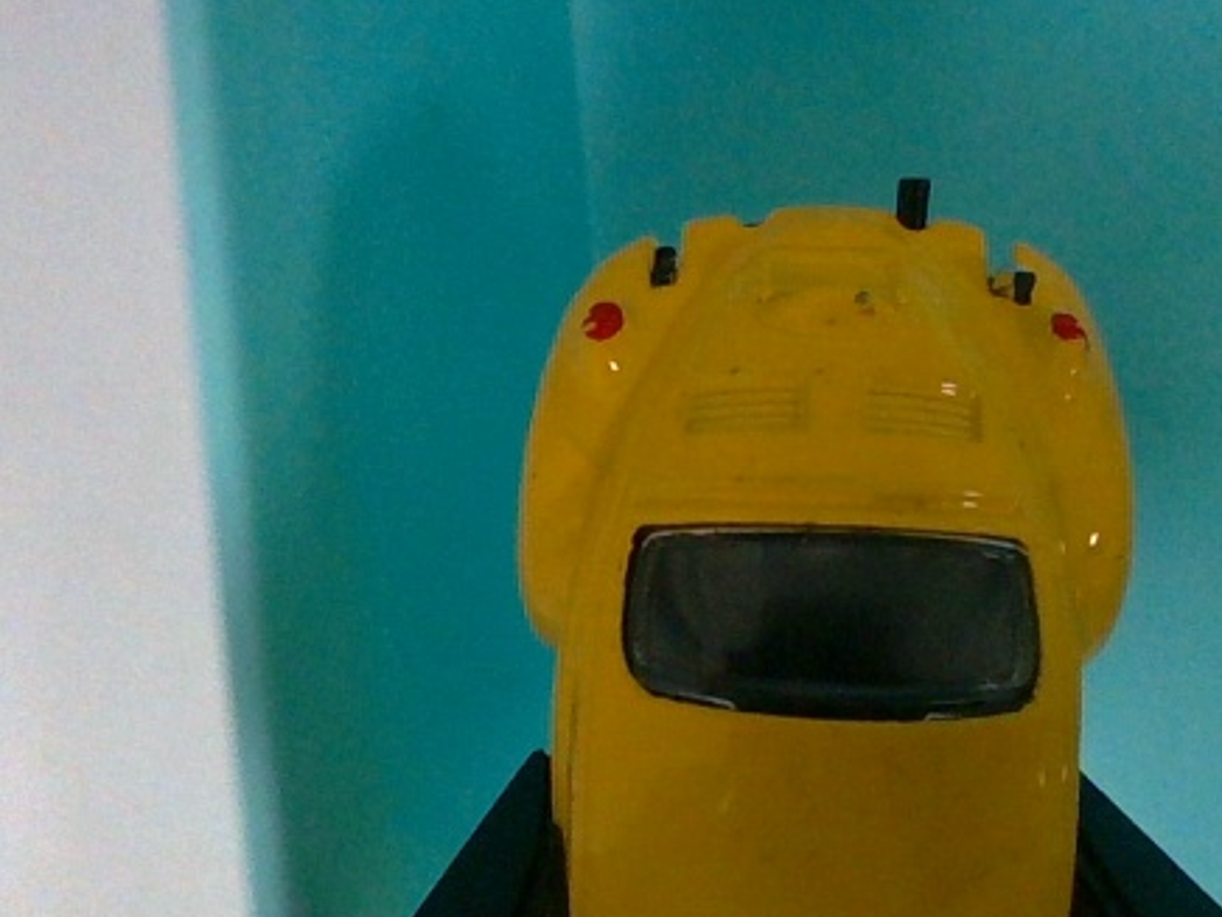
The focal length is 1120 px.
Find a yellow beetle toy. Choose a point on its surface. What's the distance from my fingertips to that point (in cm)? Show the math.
Where the fingertips would meet: pixel (769, 762), depth ~ 10.2 cm
Yellow beetle toy: pixel (817, 680), depth ~ 7.2 cm
Forward = object depth - fingertip depth = 7.2 - 10.2 = -3.0 cm
Right of the fingertips ~ 0.0 cm
Down from the fingertips ~ -1.2 cm
Total distance = sqrt(forward**2 + right**2 + down**2) = sqrt((-3.0)**2 + 0.0**2 + (-1.2)**2) = 3.2 cm
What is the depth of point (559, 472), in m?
0.082
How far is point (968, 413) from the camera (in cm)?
7.5
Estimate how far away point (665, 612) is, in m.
0.073
